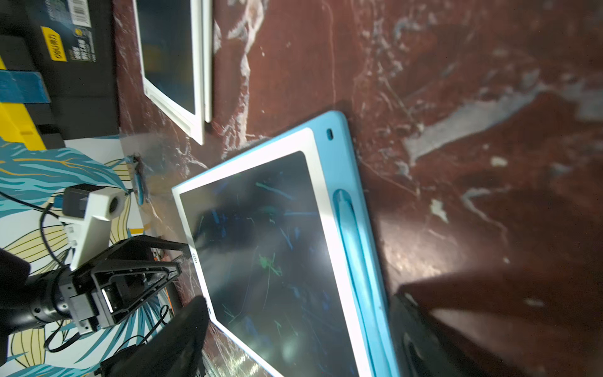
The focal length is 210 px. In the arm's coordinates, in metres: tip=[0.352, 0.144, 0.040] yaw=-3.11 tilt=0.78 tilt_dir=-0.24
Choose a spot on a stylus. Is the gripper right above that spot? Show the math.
Stylus: at (352, 244)
Where the gripper would land: (333, 275)
Offset right in the picture ≈ 0.011 m
Offset up in the picture ≈ 0.023 m
Picture right, in the arm's axes = (cos(yaw), sin(yaw)) = (cos(-3.11), sin(-3.11)) = (-1.000, -0.032)
Picture up, in the arm's axes = (-sin(yaw), cos(yaw)) = (0.032, -1.000)
Move = offset right × picture right + offset up × picture up = 0.011 × (-1.000, -0.032) + 0.023 × (0.032, -1.000) = (-0.010, -0.023) m
Goal = tip + move = (0.352, 0.144) + (-0.010, -0.023) = (0.342, 0.121) m
Length of the move = √((-0.010)² + (-0.023)²) = 0.025 m
Lined up (within 0.02 m)? 0.025 ≥ 0.02, so no
